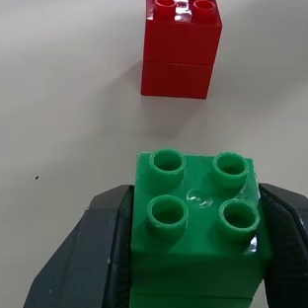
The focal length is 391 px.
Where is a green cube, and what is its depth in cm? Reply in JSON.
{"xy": [195, 237], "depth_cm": 8.7}
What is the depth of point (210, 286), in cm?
9.5
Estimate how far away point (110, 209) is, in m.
0.083
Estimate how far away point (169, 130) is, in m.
0.171
